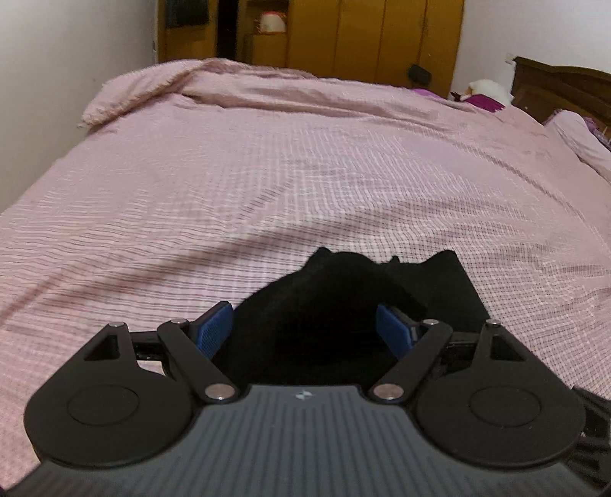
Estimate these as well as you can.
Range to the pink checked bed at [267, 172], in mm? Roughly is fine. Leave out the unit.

413

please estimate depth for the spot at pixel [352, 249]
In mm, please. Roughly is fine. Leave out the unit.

302

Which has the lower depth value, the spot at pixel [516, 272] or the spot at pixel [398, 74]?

spot at pixel [516, 272]

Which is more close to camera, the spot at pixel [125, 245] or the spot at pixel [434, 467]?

spot at pixel [434, 467]

